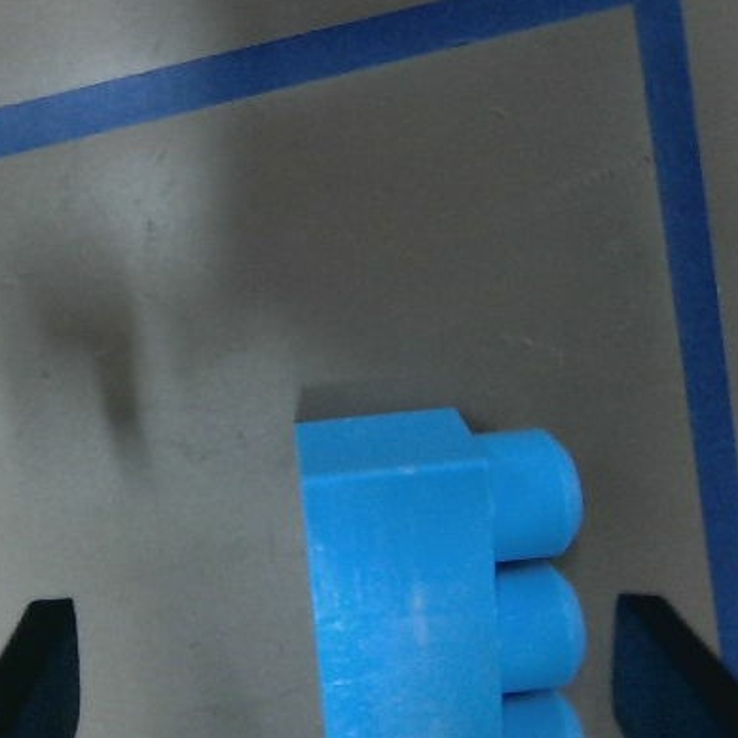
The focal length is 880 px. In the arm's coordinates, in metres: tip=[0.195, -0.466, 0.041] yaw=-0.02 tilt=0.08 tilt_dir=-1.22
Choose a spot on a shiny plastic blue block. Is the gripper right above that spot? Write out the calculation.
Shiny plastic blue block: pixel (448, 627)
Going straight down, the gripper lands at: (341, 564)
Gap right in the picture: about 0.021 m
Gap up in the picture: about -0.016 m
Picture right, in the arm's axes = (cos(yaw), sin(yaw)) = (cos(-0.02), sin(-0.02)) = (1.000, -0.020)
Picture up, in the arm's axes = (-sin(yaw), cos(yaw)) = (0.020, 1.000)
Move = gap right * picture right + gap up * picture up = 0.021 * (1.000, -0.020) + (-0.016) * (0.020, 1.000) = (0.021, -0.016) m
New position = tip + move = (0.195, -0.466) + (0.021, -0.016) = (0.216, -0.482) m
Length of the move = sqrt(0.021^2 + (-0.016)^2) = 0.026 m
Lined up (within 0.02 m)? 0.026 >= 0.02, so no
